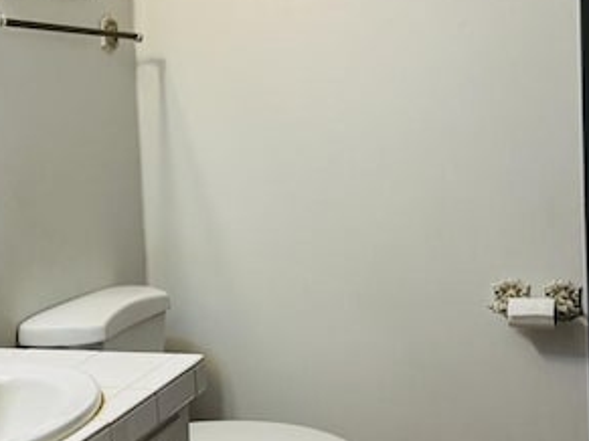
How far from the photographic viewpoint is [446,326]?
2.38m

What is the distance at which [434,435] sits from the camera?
2.43 metres

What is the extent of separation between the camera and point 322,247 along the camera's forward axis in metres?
2.44

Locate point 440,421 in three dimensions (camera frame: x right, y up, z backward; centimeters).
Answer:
(36, -50, -242)

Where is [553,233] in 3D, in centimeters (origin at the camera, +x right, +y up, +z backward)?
(61, -3, -227)

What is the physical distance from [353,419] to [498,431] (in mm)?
366

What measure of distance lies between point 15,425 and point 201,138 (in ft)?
3.79

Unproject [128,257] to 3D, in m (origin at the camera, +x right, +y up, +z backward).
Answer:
(-0.43, -0.10, -2.48)

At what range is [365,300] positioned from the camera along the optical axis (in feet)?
7.96

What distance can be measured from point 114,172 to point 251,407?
0.73 metres

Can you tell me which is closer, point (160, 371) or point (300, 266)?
point (160, 371)

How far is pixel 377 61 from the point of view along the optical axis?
233cm

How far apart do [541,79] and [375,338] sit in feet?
2.49

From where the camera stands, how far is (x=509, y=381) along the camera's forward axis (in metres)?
2.35

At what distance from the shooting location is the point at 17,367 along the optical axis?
1574 mm

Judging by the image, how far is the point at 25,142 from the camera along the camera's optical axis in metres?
2.03

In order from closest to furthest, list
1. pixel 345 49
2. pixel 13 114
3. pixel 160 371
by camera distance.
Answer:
pixel 160 371 < pixel 13 114 < pixel 345 49

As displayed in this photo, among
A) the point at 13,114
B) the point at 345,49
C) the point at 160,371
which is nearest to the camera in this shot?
the point at 160,371

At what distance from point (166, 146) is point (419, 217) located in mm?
697

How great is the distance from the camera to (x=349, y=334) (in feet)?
8.05

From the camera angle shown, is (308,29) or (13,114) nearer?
(13,114)

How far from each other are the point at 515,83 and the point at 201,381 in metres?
1.10
